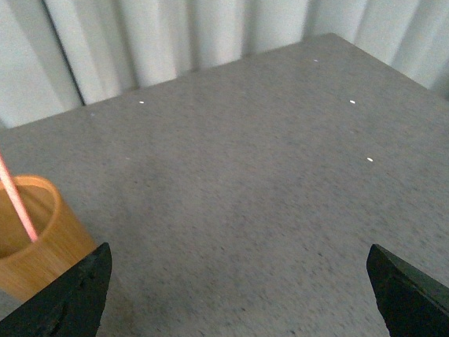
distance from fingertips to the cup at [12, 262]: 17.5 centimeters.
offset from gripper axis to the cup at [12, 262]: Left 13.7 centimeters; down 7.9 centimeters.
